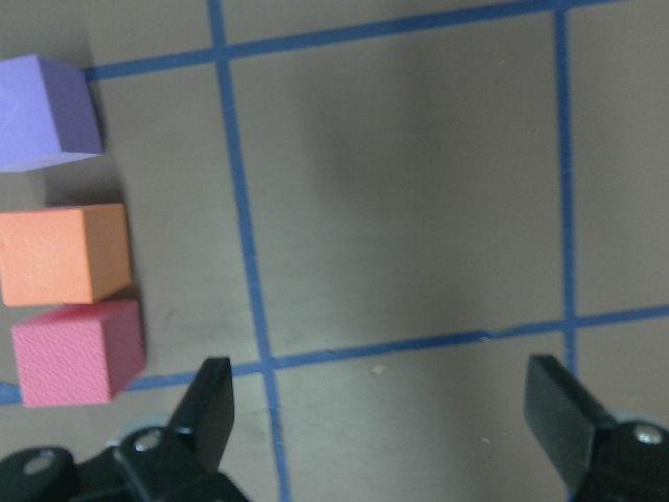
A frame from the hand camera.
estimated 3D distance, pixel <128, 136> to pixel <476, 452>	34.4 centimetres
lens-to-pixel <584, 343> distance	36.7 centimetres
camera range to pixel <44, 252>	31.5 centimetres
3D dist pixel <389, 260> to pixel <584, 343>	16.2 centimetres
pixel <554, 142> → pixel <44, 252> length	34.8 centimetres
